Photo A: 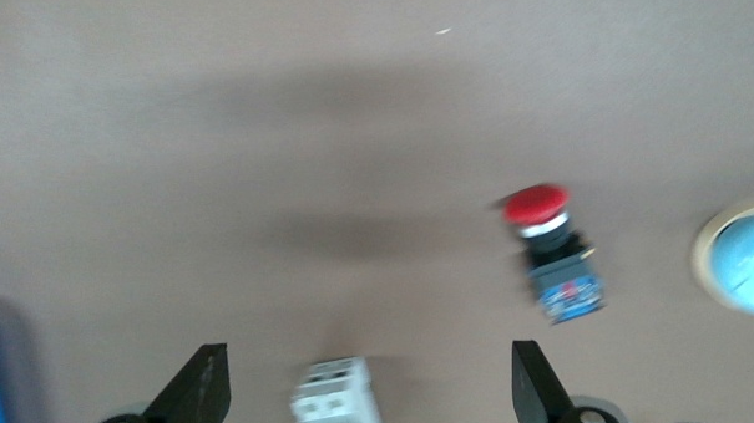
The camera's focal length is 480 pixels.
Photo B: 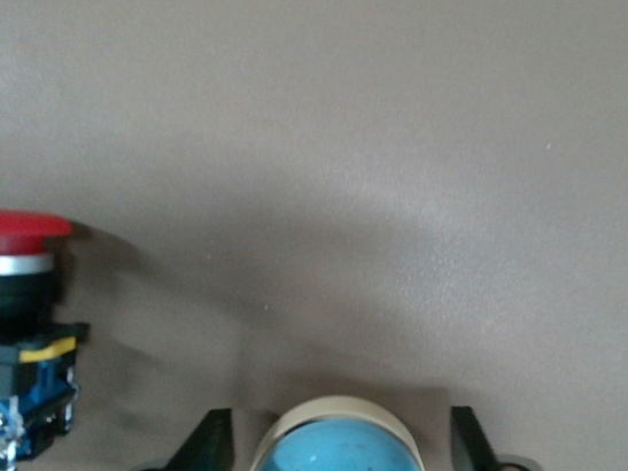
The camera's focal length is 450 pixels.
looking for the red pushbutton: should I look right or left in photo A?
Right.

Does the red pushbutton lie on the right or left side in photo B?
Left.

